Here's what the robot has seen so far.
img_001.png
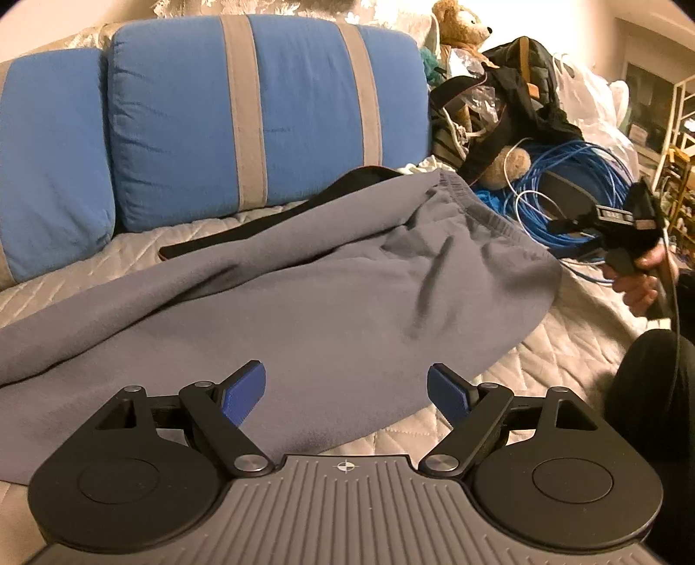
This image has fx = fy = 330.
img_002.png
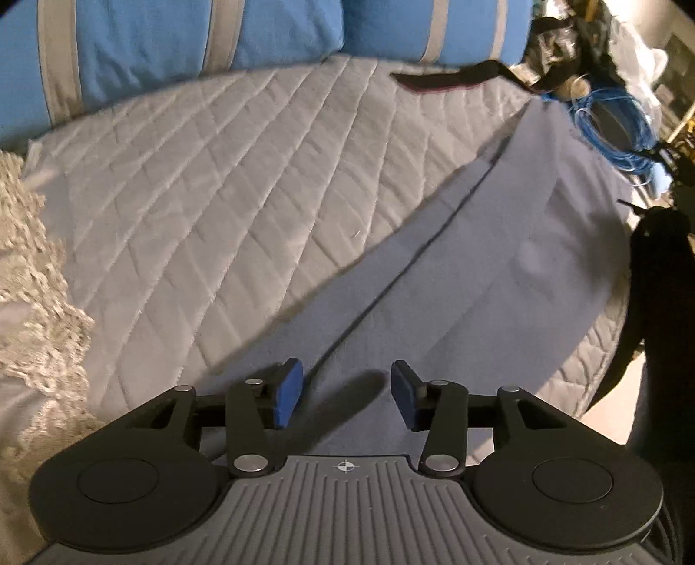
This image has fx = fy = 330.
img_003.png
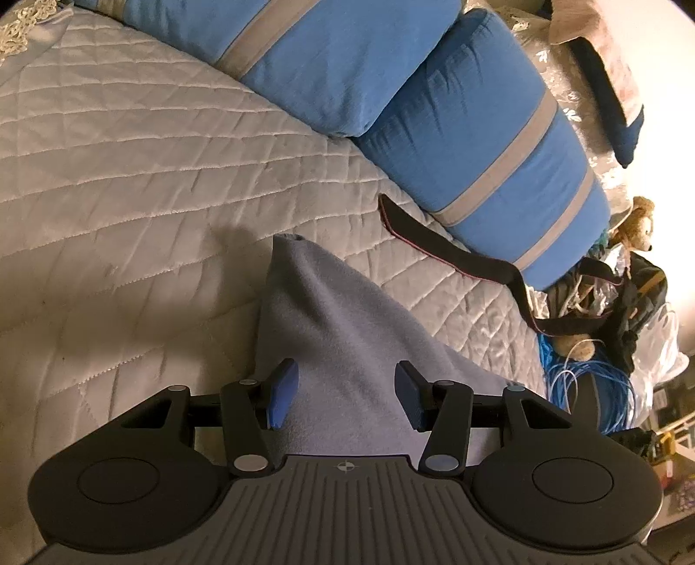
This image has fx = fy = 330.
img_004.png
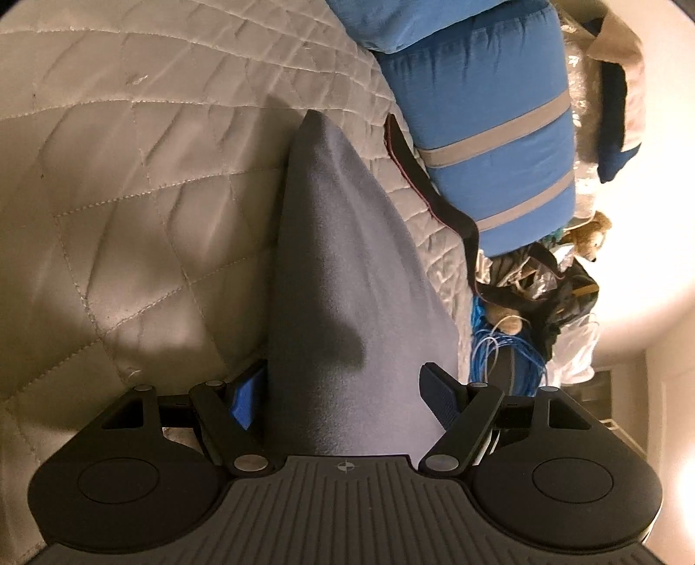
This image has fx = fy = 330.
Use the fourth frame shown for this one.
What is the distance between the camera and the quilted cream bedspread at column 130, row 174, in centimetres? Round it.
10
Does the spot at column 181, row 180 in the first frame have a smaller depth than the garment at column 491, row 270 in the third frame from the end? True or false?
false
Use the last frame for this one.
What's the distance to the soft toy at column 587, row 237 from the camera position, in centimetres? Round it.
93
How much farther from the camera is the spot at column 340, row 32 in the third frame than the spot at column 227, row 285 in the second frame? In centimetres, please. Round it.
8
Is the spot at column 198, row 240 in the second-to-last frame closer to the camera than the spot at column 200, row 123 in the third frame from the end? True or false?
true
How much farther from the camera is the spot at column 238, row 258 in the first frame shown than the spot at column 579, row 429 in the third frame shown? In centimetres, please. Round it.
23
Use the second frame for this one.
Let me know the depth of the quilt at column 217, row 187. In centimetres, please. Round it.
25
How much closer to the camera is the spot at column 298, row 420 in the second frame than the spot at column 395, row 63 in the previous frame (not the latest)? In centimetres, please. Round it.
16
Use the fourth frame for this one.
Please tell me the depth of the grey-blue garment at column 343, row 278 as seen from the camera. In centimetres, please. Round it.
15
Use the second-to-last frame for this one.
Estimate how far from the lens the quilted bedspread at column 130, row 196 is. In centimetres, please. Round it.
19
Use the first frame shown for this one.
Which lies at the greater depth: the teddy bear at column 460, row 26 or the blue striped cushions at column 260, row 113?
teddy bear
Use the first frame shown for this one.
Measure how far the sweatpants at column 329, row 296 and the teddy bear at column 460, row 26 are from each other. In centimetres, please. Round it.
97
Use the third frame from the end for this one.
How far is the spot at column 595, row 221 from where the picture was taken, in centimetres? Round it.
36
